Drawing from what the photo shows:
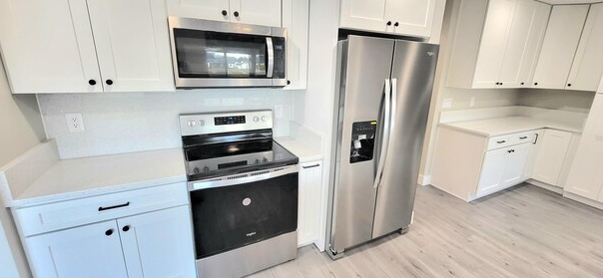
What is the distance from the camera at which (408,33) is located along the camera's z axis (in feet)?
6.13

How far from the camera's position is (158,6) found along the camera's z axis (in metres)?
1.44

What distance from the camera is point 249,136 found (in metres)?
2.13

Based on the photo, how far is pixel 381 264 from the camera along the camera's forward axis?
2.00m

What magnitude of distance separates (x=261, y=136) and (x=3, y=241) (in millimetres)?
1498

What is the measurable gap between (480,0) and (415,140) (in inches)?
69.4

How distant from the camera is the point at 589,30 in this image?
9.23 feet

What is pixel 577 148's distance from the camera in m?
2.85

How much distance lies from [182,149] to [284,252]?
3.57ft

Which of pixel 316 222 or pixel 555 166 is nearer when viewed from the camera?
pixel 316 222

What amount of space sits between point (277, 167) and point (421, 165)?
2.39m

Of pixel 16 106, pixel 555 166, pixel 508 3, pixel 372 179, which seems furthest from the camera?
pixel 555 166

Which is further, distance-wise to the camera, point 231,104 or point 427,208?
point 427,208

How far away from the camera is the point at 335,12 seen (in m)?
1.61

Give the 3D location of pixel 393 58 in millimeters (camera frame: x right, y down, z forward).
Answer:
(621, -543, 1702)

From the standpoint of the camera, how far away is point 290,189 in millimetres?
1785

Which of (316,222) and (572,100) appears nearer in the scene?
(316,222)

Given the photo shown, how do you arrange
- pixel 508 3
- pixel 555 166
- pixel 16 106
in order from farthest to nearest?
1. pixel 555 166
2. pixel 508 3
3. pixel 16 106

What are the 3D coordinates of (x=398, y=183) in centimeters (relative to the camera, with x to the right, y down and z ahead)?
(81, 37, 211)

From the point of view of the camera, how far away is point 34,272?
4.33 feet

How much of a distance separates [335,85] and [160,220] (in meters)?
1.36

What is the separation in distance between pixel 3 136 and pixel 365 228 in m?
2.25

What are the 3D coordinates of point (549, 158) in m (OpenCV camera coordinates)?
(3.14, 0.25, 3.18)
